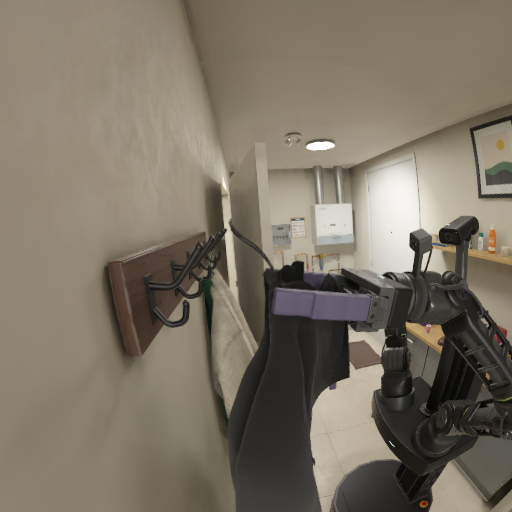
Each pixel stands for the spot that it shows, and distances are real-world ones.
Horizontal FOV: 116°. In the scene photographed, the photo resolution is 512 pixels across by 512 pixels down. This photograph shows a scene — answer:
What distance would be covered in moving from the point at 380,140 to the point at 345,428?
2612 millimetres

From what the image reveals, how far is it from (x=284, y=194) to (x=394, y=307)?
344.8cm

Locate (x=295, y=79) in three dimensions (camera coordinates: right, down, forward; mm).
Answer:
(197, -878, 1030)

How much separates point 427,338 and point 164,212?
76.04 inches

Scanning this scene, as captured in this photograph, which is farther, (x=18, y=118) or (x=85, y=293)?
(x=85, y=293)

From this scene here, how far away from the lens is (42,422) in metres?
0.089

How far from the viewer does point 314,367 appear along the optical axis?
280 millimetres

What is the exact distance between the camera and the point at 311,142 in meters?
2.115

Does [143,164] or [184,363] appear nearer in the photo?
[143,164]

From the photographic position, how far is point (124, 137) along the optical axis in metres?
0.248

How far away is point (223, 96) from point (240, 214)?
0.675 meters

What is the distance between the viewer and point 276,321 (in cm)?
26.0

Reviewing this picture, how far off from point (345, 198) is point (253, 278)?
9.742 ft

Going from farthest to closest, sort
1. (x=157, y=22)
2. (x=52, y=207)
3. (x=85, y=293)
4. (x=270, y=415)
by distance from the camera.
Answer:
(x=157, y=22)
(x=270, y=415)
(x=85, y=293)
(x=52, y=207)

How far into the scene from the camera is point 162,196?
402 millimetres

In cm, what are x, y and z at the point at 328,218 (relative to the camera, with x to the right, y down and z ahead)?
(100.5, -52.0, 336.7)

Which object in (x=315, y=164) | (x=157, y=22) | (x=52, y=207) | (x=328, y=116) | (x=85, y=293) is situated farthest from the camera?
(x=315, y=164)

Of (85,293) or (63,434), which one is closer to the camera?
(63,434)

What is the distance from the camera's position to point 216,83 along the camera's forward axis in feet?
3.370

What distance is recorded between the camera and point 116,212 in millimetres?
236

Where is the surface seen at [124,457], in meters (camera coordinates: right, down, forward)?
(-0.125, 0.191, 0.162)

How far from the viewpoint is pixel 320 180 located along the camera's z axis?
335.0 centimetres

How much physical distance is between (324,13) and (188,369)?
3.601 ft
